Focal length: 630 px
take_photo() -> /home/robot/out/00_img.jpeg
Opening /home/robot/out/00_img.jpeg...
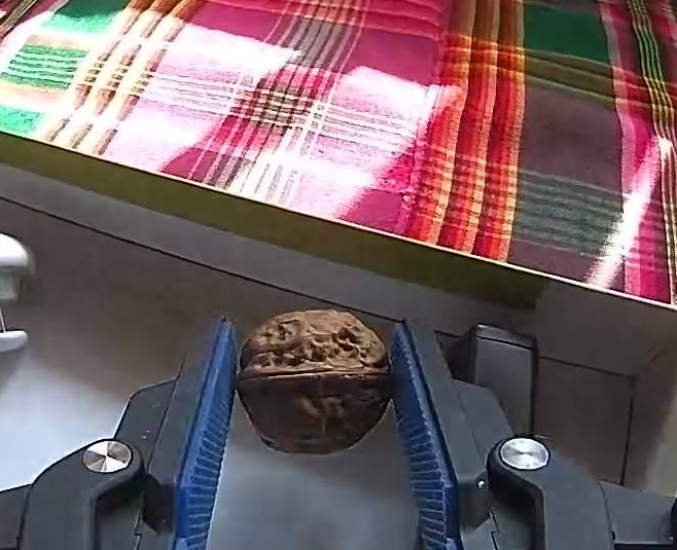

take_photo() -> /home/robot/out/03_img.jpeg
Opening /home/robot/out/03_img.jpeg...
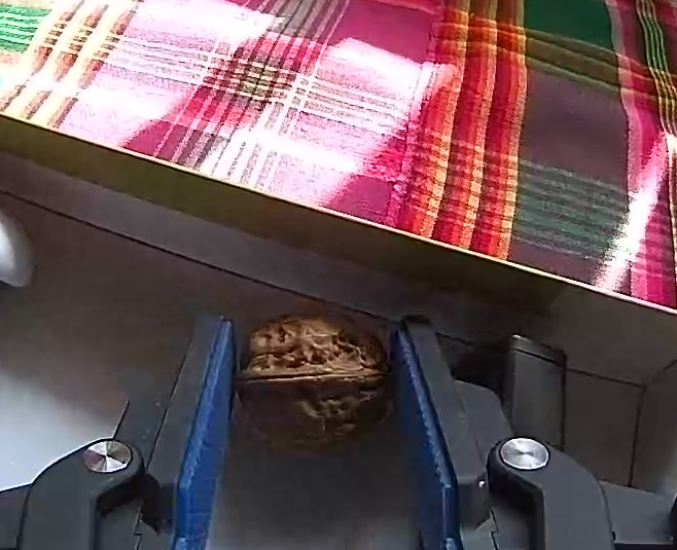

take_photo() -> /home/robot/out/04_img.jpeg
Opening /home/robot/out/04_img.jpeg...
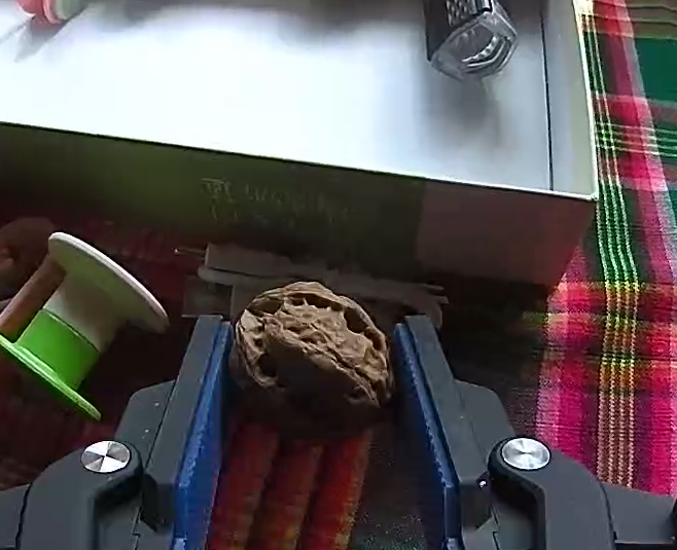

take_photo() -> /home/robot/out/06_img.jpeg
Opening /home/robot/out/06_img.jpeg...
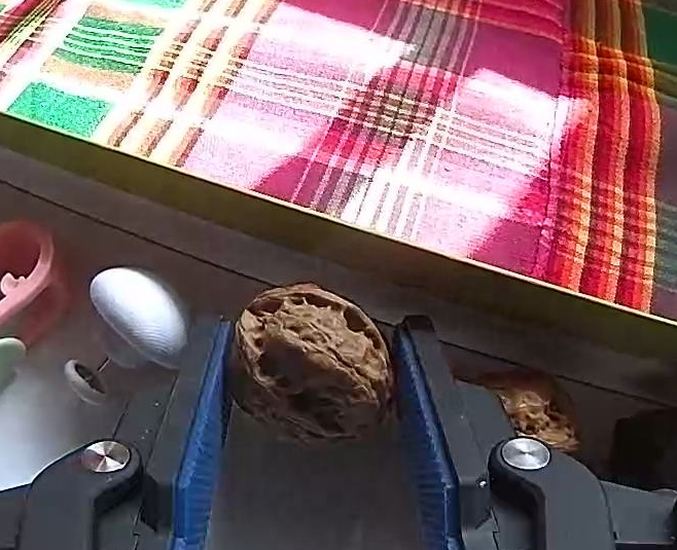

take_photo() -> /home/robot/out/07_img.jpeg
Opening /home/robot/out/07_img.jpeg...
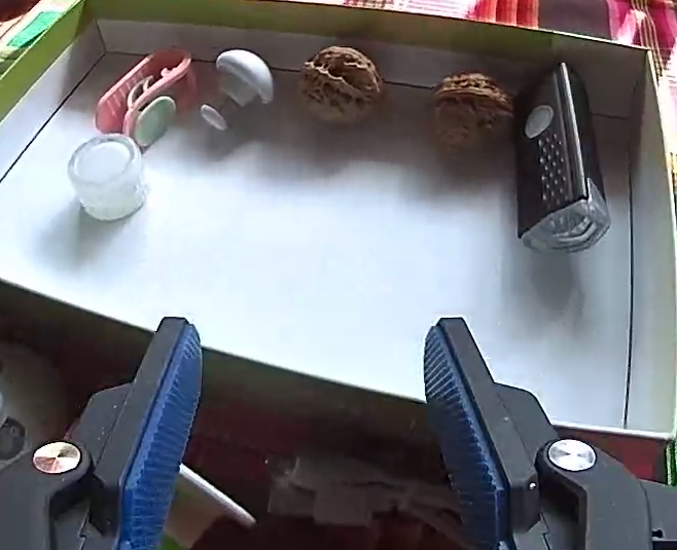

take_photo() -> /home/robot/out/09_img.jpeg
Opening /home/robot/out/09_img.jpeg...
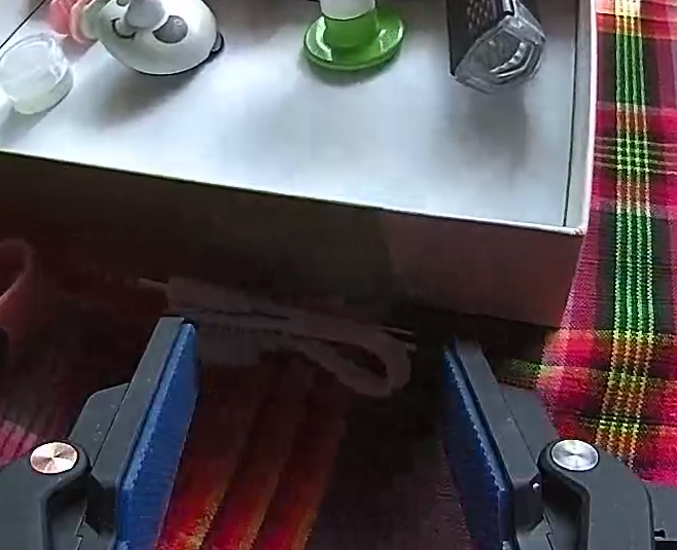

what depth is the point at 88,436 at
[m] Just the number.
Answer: 0.086
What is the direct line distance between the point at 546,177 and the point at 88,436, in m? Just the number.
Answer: 0.124
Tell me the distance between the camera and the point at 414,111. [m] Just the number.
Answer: 0.177
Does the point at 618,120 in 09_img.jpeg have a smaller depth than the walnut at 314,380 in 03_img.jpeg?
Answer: No.
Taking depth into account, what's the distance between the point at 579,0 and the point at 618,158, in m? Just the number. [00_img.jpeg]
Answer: 0.098
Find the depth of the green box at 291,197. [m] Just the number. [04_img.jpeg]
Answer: 0.142
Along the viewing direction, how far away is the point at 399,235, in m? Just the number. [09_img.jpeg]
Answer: 0.122
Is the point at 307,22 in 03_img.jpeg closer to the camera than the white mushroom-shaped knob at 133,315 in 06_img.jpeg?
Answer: No.
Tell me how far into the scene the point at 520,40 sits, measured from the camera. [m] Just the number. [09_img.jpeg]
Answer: 0.157
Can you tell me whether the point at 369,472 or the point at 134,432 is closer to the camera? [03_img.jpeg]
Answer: point at 134,432
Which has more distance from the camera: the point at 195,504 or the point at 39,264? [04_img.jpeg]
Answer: point at 39,264
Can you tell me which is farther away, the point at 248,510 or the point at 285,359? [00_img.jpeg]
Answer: point at 248,510
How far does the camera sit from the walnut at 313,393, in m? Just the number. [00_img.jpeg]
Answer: 0.116
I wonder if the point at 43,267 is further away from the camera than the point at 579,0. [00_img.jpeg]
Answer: No.
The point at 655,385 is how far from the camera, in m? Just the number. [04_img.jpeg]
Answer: 0.140
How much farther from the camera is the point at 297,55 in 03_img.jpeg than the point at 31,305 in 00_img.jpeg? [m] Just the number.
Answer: 0.024
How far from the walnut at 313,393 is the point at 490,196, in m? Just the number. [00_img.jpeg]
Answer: 0.099
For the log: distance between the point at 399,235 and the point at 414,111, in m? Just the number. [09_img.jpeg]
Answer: 0.069
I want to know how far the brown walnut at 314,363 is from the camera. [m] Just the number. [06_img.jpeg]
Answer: 0.107
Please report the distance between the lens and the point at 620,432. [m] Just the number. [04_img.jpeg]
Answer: 0.136
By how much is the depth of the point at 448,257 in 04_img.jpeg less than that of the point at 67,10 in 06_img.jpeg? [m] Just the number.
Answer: 0.048
